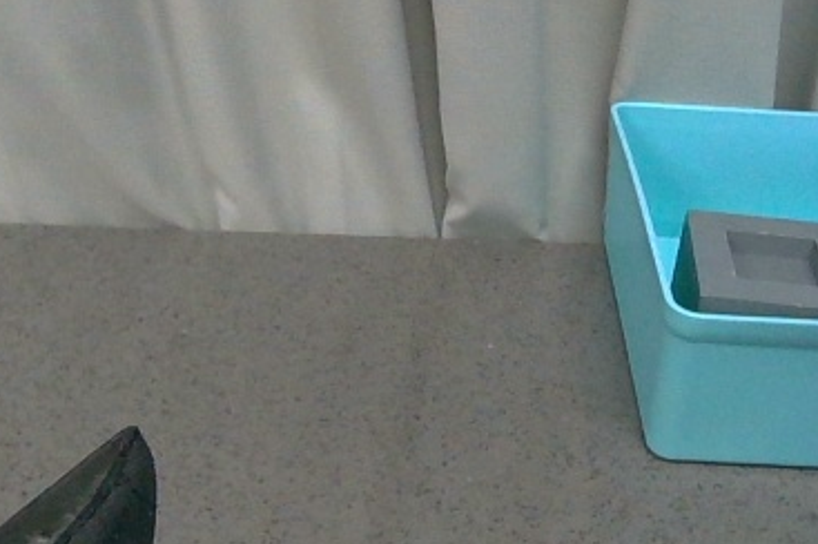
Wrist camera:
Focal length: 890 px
How far must the jaws travel forward to reach the level of the square-recess cube @ (752, 266)? Answer in inches. 13.8 in
Are the gripper fingertips closer than 30 in to the box @ (732, 389)? Answer yes or no. Yes
Which direction and how far sideways to align the fingertips with the square-recess cube @ (752, 266)? Answer in inches. Right by 6.6 in
